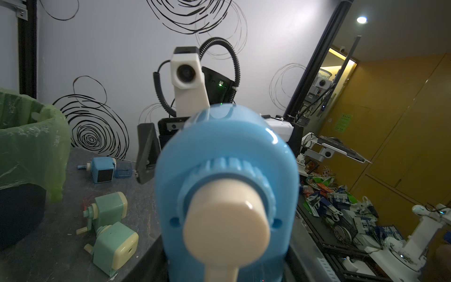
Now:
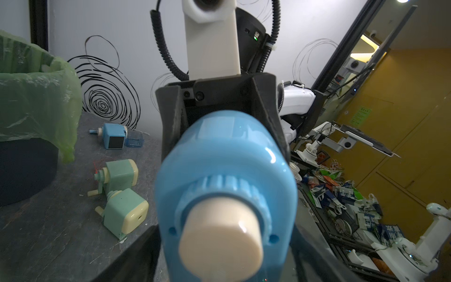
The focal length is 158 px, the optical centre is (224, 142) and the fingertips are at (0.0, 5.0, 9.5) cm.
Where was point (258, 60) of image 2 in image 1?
[227, 98]
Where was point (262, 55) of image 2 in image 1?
[230, 95]
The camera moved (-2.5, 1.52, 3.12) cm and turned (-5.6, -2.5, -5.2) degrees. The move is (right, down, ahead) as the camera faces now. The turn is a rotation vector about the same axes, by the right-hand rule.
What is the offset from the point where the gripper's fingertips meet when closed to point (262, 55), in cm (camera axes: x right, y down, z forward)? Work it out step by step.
Same point in image 1: (230, 95)
Lens distortion: small, but non-square pixels can throw off triangulation
Estimated depth ≈ 20.8 cm
Right of the camera ≈ 5.1 cm
Down from the camera ≈ -10.8 cm
Offset = (right, down, depth) - fingertips = (5.1, -10.8, 20.8) - (0.0, 5.0, 9.5) = (5.1, -15.8, 11.3) cm
Would closing now pinch that exact spot? no
